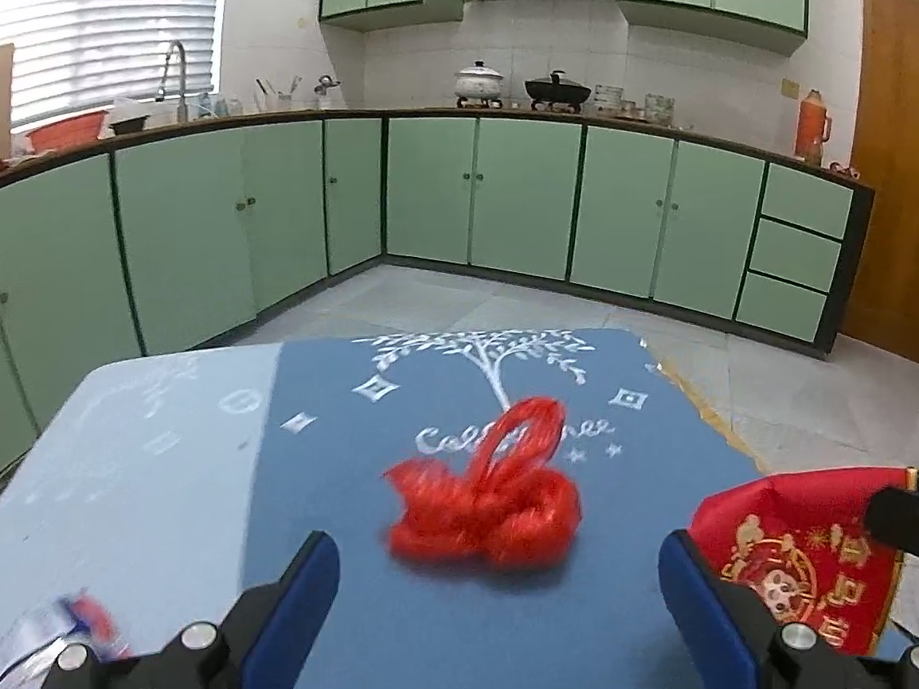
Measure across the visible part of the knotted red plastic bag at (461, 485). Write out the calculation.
True span ≈ 8.1 cm
Opposite edges: (396, 489), (570, 479)
Span in the image = √((570 - 396)² + (489 - 479)²) = 174 px
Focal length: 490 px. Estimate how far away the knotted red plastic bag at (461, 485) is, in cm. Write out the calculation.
Depth = focal length × true span / span in the image = 490 × 8.1 / 174 = 22.8 cm
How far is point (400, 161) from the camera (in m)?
2.010
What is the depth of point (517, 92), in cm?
212.5
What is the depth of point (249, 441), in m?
0.287
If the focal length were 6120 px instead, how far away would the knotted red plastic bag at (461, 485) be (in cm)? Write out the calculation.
Depth = focal length × true span / span in the image = 6120 × 8.1 / 174 = 284.9 cm
